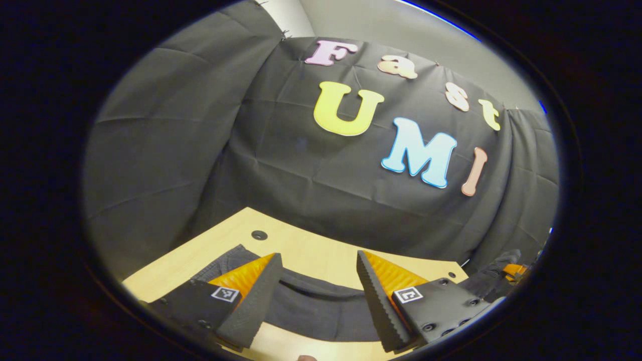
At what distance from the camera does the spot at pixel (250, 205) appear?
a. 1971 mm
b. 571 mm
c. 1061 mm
c. 1061 mm

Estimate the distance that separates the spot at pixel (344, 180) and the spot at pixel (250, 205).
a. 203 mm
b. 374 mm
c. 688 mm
c. 688 mm

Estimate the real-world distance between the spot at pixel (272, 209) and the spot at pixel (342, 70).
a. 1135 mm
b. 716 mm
a. 1135 mm

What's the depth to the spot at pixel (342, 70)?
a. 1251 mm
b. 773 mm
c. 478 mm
b. 773 mm

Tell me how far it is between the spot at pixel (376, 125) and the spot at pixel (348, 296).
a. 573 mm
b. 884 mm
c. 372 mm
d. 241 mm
b. 884 mm

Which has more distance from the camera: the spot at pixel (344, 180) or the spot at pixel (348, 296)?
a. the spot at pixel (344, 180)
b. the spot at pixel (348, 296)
a. the spot at pixel (344, 180)

